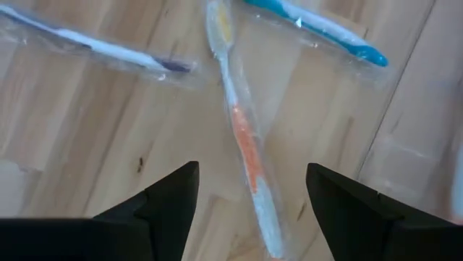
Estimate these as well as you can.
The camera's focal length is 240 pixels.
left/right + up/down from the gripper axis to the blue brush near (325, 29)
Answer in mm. It's 54 mm to the right and 65 mm up in the gripper's frame.
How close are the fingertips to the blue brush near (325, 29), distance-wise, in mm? Roughly 116 mm.
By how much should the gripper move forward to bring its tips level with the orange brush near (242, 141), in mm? I'd say 55 mm.
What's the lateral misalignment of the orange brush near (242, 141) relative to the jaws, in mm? That's 3 mm to the left.
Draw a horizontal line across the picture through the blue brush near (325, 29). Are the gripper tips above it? No.
